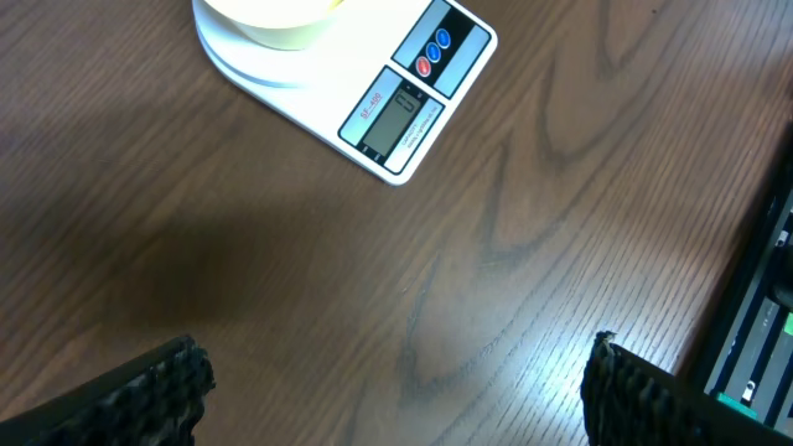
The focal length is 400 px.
In this image, the depth of the pale yellow bowl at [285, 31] is roughly 0.248 m.
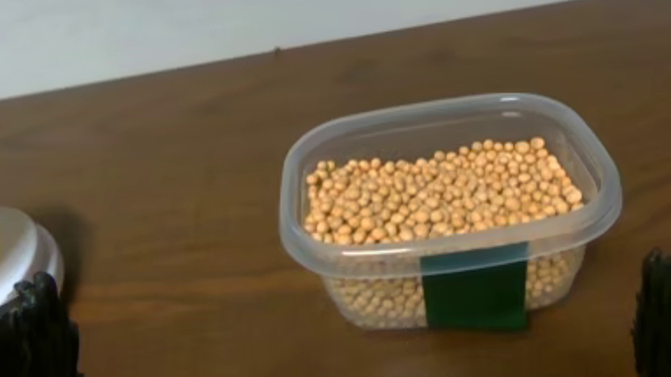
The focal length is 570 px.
In this image, the depth of the green label is roughly 0.261 m.
